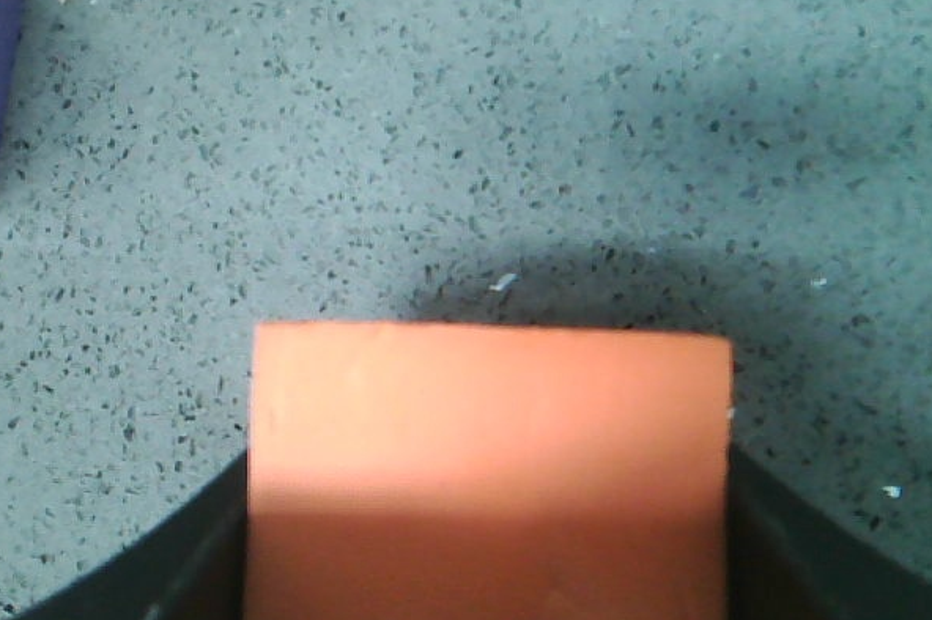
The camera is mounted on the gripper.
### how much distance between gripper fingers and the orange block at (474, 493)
3.3 cm

